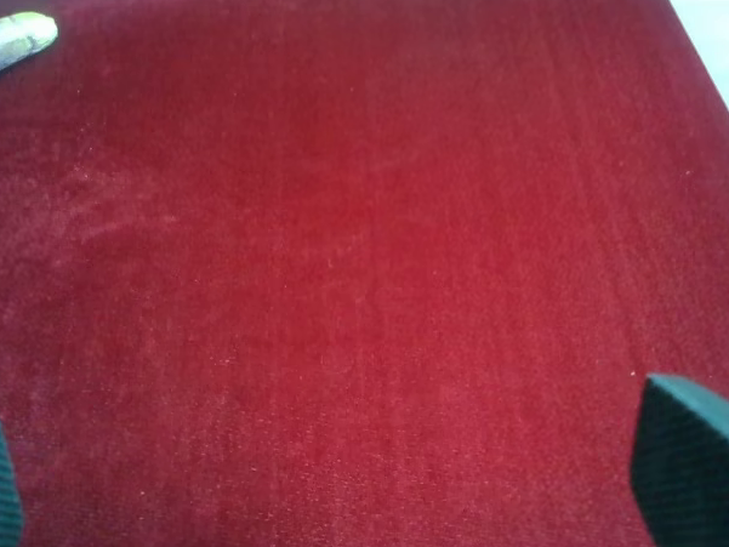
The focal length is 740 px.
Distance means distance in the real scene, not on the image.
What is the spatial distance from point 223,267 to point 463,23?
0.273 meters

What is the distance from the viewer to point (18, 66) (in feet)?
1.780

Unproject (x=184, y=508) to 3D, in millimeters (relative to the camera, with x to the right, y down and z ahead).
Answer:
(-86, 113, 360)

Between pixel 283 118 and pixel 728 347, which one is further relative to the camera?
pixel 283 118

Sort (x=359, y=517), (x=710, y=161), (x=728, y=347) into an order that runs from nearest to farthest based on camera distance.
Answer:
(x=359, y=517), (x=728, y=347), (x=710, y=161)

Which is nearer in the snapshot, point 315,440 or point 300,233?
point 315,440

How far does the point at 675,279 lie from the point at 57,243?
14.34 inches

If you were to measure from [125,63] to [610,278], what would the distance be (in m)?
0.368

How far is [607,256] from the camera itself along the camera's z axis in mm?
441

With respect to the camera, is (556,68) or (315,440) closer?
(315,440)

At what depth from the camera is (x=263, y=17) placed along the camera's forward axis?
1.882 ft

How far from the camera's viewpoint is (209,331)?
1.364 ft

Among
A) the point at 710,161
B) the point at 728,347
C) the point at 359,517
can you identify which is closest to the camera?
the point at 359,517

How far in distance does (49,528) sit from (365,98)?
12.95 inches

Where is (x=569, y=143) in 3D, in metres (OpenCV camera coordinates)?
(0.135, -0.086, 0.493)

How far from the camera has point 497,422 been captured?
38.1 cm

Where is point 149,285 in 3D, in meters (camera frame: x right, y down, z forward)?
(-0.124, 0.007, 0.434)

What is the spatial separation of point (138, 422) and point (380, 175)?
0.211 meters

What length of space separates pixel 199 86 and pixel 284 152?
90 mm

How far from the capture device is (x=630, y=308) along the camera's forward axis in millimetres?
419

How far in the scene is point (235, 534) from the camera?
0.352 metres

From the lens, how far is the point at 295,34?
22.10 inches

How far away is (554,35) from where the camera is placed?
55.5 cm
